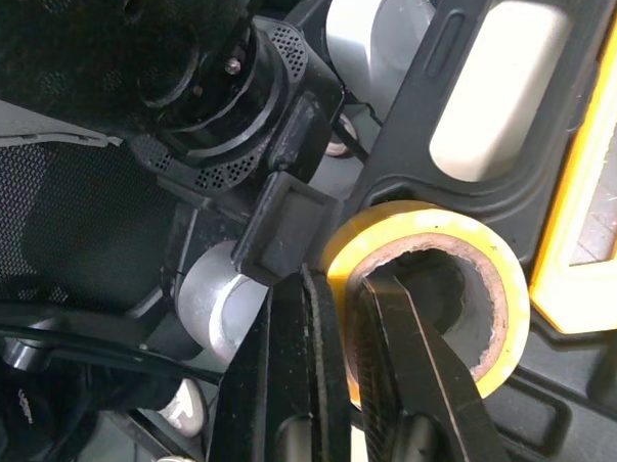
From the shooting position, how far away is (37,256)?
41.0cm

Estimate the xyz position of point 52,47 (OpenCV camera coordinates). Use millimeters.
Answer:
(-60, -43, 93)

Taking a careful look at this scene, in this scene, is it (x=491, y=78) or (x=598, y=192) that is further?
(x=491, y=78)

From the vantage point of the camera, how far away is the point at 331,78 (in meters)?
0.270

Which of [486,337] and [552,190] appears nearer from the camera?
[486,337]

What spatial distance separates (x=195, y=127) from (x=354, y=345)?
15.0 cm

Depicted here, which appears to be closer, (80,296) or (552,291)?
(552,291)

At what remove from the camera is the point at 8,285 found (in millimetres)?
407

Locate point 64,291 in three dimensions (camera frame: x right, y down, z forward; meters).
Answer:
(-0.268, 0.067, 0.433)

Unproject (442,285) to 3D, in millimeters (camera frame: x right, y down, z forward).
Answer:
(38, 16, 114)

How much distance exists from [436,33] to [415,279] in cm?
8.2

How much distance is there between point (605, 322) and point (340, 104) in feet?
0.723

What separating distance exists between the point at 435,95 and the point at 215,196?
147 mm

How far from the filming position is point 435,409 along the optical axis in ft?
0.193

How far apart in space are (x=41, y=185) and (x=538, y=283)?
0.435 metres

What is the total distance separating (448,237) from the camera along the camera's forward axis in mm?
88

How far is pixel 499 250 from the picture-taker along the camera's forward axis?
88mm

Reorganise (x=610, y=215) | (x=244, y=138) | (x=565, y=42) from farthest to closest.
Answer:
1. (x=244, y=138)
2. (x=565, y=42)
3. (x=610, y=215)

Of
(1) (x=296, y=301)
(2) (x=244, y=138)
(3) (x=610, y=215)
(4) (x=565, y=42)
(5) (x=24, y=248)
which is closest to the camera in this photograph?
(1) (x=296, y=301)

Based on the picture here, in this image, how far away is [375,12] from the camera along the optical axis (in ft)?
0.920

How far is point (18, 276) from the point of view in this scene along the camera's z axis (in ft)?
1.344

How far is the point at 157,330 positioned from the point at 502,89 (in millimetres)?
476

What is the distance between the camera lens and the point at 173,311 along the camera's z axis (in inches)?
11.03
